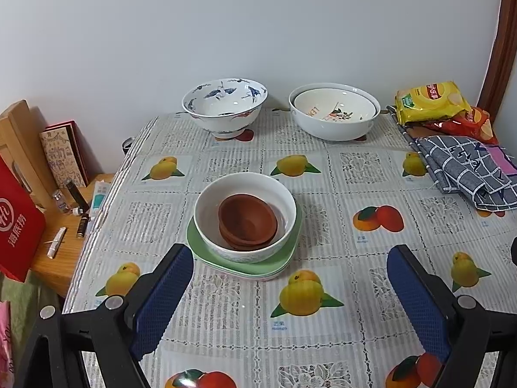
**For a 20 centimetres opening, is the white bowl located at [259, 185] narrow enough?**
yes

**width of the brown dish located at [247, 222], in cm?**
7.0

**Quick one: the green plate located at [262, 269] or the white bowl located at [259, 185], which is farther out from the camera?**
white bowl

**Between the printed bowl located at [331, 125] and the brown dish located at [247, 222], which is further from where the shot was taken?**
printed bowl

